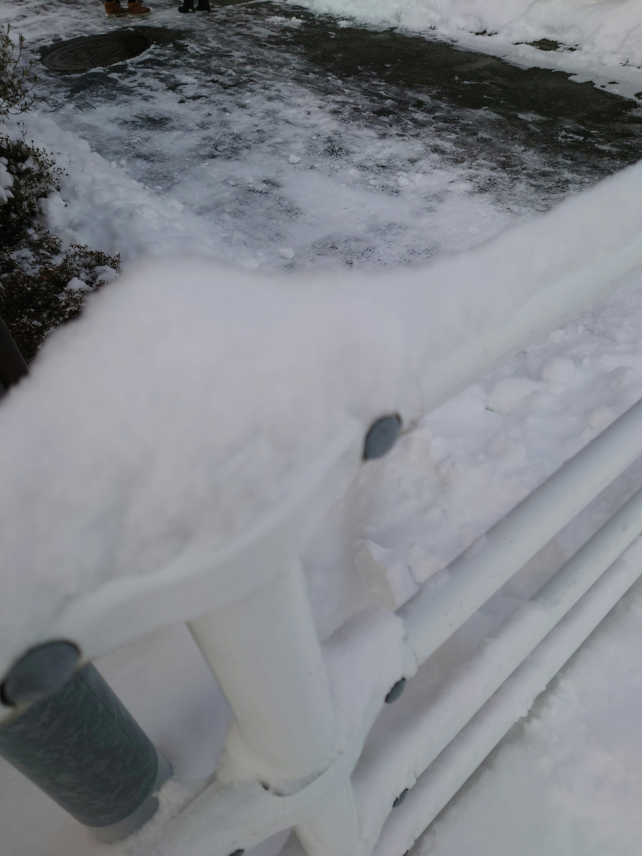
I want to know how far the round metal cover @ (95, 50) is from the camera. I'd estimate 184.8 inches.
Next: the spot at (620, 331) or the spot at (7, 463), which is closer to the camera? The spot at (7, 463), I think.
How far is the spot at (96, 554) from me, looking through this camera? The spot at (96, 554) sits about 46.4 inches away.
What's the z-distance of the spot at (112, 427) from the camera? The depth is 46.7 inches.
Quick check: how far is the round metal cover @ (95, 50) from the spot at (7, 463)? Approximately 166.8 inches.
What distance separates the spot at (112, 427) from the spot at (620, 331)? Close to 68.8 inches.
